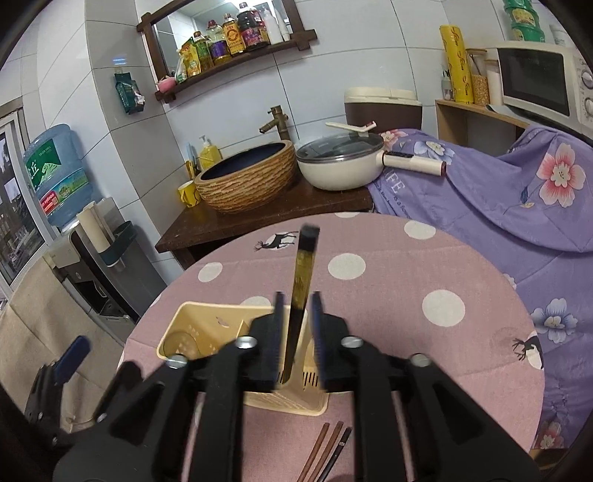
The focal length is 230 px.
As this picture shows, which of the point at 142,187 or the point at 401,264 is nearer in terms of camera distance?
the point at 401,264

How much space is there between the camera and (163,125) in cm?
87.0

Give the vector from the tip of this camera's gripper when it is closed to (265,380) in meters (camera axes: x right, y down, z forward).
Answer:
(-0.011, 0.009, -0.067)

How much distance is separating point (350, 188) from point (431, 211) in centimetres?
24.6

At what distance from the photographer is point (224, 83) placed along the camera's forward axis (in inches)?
32.02

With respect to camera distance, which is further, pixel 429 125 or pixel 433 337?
pixel 429 125

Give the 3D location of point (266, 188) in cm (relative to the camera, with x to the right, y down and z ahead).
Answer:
(-9.1, -15.6, 68.8)

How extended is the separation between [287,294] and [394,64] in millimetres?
1029

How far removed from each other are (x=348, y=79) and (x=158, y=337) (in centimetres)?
110.8

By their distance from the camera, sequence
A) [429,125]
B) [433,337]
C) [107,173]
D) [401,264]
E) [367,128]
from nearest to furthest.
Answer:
[433,337] → [401,264] → [367,128] → [107,173] → [429,125]

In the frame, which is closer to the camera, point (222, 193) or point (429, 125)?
point (222, 193)

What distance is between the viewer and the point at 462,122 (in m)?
0.80

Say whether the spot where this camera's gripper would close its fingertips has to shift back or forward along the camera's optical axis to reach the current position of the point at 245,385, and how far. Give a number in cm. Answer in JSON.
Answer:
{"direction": "back", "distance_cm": 6.8}

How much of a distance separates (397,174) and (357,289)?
0.39 m

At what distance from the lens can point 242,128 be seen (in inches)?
37.07

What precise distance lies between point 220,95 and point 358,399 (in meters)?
1.12

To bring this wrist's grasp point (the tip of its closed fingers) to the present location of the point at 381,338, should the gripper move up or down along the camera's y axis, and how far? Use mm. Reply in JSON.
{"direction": "down", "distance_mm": 102}

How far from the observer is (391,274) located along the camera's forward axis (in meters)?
0.37

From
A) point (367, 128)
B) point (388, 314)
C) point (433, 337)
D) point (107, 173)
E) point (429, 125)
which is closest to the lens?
point (433, 337)

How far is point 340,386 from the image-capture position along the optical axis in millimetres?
64

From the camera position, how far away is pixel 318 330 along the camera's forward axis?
0.09m

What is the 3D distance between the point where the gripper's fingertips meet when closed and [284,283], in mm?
301

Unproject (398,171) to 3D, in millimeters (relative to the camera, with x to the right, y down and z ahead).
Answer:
(289, -190, 579)

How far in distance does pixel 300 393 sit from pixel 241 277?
0.35m

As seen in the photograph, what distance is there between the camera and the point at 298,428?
0.21 m

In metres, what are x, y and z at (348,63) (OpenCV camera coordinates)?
(0.225, -0.749, 0.743)

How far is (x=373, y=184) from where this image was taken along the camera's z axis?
0.64m
